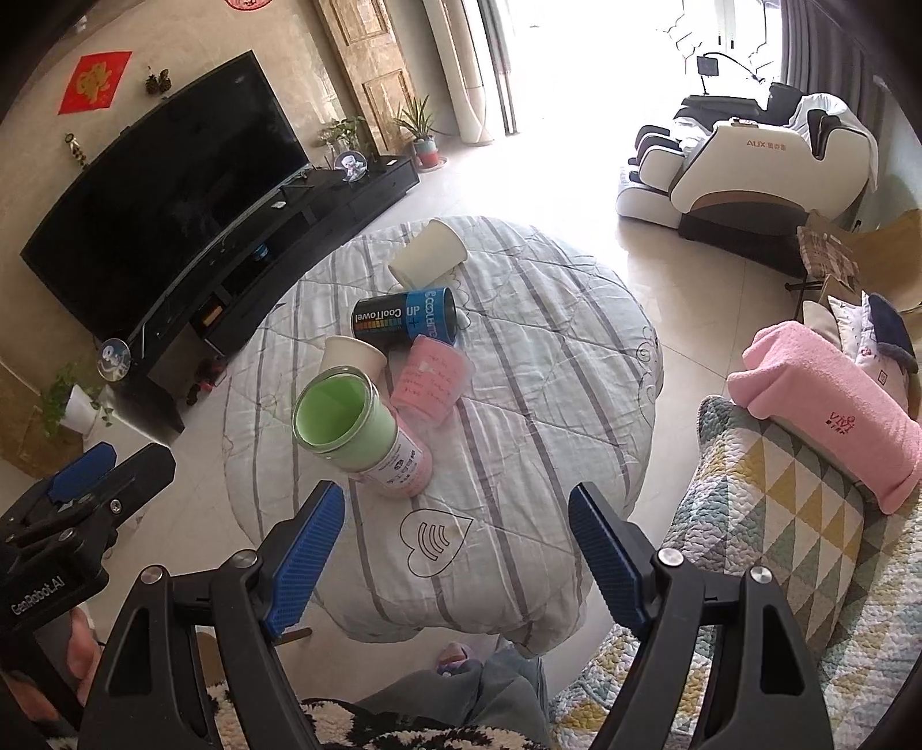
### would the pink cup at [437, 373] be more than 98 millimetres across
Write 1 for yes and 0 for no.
0

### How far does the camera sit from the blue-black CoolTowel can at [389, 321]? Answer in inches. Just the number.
14.6

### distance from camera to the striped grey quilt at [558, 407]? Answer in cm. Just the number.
33.7

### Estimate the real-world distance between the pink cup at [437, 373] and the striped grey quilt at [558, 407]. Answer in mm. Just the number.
122

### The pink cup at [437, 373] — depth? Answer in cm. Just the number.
32.3

